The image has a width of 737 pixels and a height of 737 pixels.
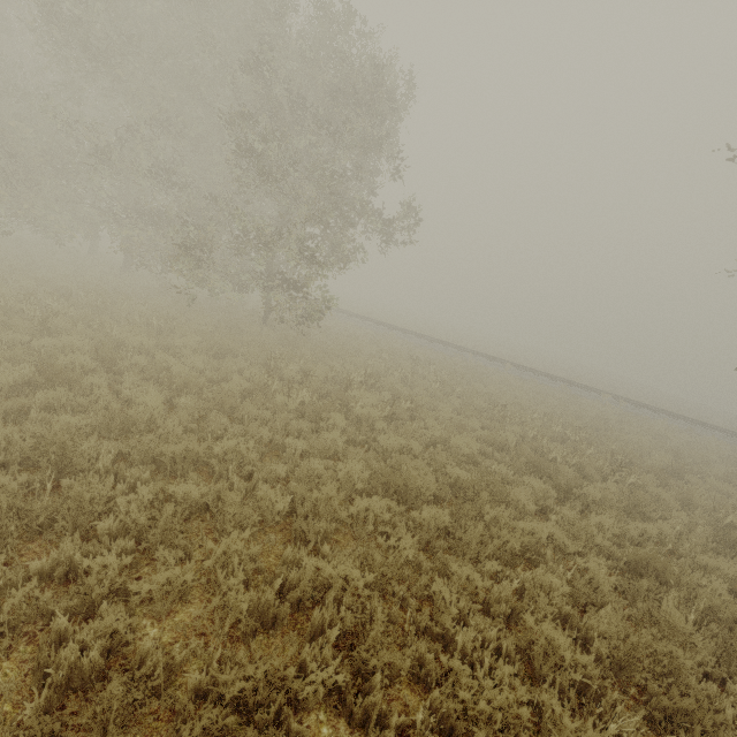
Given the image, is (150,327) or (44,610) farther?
(150,327)

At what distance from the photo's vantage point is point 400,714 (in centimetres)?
333

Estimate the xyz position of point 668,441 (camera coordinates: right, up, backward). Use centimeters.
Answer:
(1442, -352, -1772)

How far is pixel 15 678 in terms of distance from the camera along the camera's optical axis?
111 inches

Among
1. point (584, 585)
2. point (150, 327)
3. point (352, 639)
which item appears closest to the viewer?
point (352, 639)

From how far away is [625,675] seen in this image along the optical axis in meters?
4.19

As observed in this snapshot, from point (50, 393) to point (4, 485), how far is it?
7.65 ft

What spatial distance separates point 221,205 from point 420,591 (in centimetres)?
1402

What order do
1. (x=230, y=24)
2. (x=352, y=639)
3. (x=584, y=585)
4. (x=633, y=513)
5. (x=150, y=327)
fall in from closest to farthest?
(x=352, y=639) → (x=584, y=585) → (x=633, y=513) → (x=150, y=327) → (x=230, y=24)

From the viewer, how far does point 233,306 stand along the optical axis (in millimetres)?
18250

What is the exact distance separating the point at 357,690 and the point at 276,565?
1609mm

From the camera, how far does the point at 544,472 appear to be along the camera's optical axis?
9.15 m

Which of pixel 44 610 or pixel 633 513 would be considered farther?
pixel 633 513

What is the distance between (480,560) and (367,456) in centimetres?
283

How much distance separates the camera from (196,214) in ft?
53.8

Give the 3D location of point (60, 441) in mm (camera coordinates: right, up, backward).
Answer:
(-3961, -940, -4738)

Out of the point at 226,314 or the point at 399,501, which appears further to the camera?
the point at 226,314

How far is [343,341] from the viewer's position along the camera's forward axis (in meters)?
19.0

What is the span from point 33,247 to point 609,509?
25.9 m

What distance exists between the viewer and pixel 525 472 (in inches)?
352

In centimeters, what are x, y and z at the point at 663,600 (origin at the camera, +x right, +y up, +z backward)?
(426, -335, -531)

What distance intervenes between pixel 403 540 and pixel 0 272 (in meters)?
16.6

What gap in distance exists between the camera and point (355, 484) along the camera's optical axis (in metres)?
6.49
